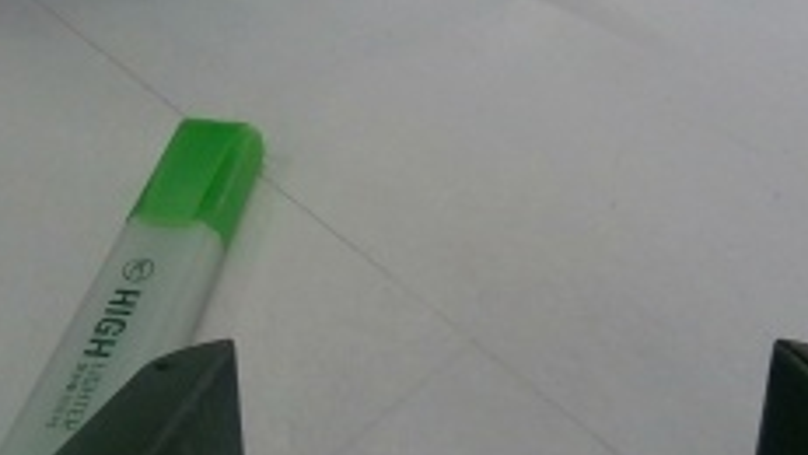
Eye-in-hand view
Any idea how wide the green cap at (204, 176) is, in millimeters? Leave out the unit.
23

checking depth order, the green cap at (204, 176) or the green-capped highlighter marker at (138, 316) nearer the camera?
green-capped highlighter marker

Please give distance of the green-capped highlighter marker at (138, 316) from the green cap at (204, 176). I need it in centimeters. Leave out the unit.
4.6

